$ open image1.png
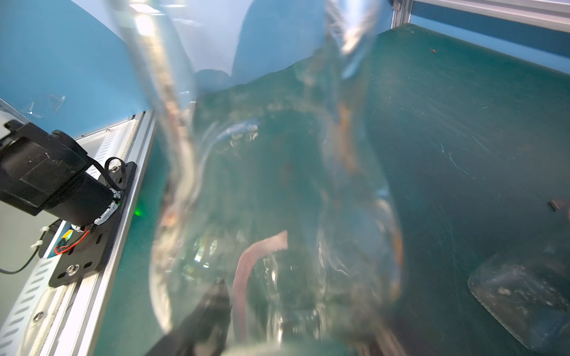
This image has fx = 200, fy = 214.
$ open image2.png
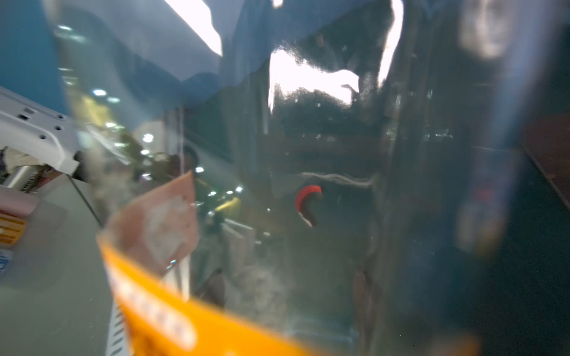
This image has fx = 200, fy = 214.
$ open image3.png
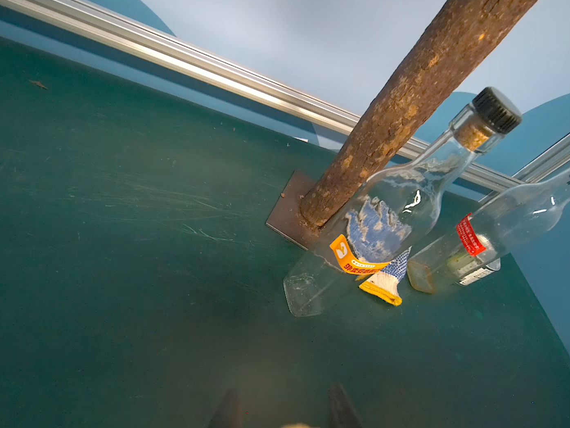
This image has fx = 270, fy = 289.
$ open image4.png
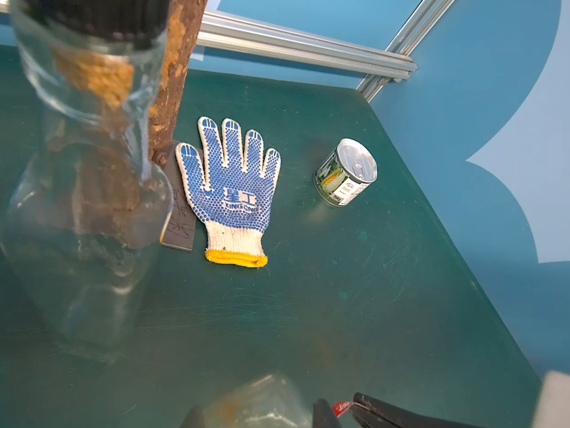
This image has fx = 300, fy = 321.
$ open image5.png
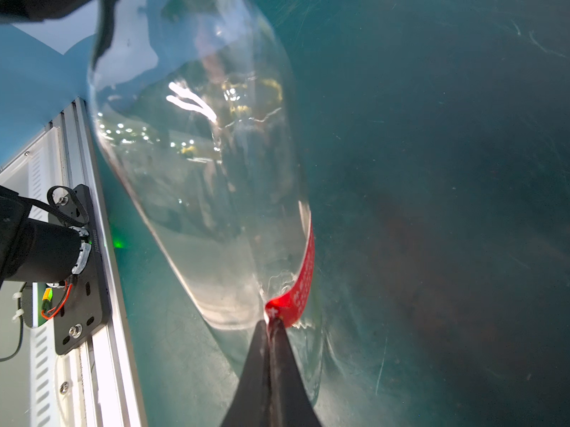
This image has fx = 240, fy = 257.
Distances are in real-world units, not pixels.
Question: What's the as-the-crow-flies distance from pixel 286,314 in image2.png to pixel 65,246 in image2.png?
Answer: About 61 cm

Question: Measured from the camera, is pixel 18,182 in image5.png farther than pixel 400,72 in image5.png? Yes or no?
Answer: Yes

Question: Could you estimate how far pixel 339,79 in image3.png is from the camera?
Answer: About 51 cm

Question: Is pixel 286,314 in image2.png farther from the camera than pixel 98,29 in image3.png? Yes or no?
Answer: No

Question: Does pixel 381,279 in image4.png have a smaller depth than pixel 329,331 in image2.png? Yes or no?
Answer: No

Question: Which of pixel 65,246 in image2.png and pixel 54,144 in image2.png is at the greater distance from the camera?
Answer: Pixel 65,246 in image2.png

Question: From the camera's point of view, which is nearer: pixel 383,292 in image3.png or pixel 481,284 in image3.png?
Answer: Pixel 383,292 in image3.png

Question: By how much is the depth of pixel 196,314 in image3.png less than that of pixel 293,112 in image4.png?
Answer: 25 cm

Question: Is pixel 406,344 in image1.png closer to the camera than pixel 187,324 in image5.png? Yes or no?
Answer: Yes

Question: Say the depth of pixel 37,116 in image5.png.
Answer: About 41 cm

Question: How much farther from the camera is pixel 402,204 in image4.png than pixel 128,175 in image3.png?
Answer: 23 cm

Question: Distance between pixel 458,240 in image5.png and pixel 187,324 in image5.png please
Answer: About 24 cm

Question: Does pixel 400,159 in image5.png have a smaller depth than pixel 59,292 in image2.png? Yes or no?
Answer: Yes

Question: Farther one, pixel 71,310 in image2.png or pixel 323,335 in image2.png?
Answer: Pixel 71,310 in image2.png

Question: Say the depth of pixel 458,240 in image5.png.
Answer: About 20 cm

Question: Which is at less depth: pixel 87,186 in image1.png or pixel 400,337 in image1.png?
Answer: Pixel 400,337 in image1.png

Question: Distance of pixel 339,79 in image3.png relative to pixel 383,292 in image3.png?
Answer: About 35 cm

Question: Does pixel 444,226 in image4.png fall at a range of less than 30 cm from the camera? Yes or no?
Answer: No

